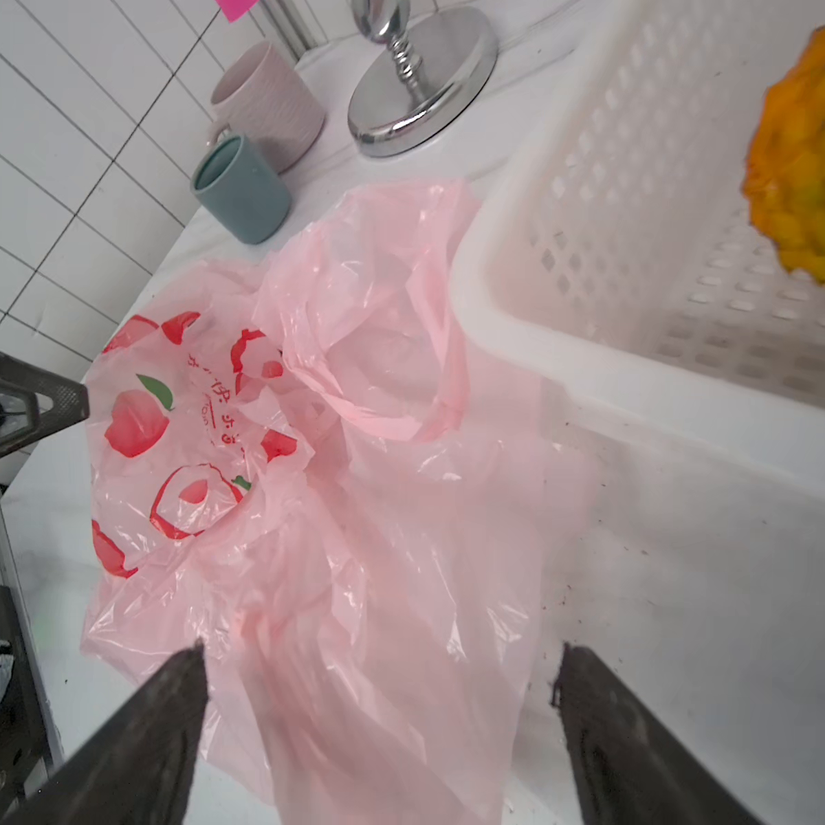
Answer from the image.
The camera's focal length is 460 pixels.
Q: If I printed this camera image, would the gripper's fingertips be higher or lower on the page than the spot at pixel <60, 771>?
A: The gripper's fingertips are higher in the camera image.
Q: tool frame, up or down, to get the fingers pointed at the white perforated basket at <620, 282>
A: Shift up.
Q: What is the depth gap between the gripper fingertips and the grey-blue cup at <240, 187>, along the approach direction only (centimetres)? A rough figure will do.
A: The grey-blue cup at <240, 187>: 42 cm.
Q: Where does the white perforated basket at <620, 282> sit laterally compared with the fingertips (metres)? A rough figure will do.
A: Approximately 0.11 m right.
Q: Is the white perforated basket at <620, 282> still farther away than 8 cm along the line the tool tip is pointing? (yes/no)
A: yes
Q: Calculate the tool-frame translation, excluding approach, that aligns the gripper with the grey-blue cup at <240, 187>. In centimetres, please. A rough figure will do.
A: Move the gripper 14 cm left and 7 cm up.
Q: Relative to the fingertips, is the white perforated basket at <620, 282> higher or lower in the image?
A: The white perforated basket at <620, 282> is higher in the image.
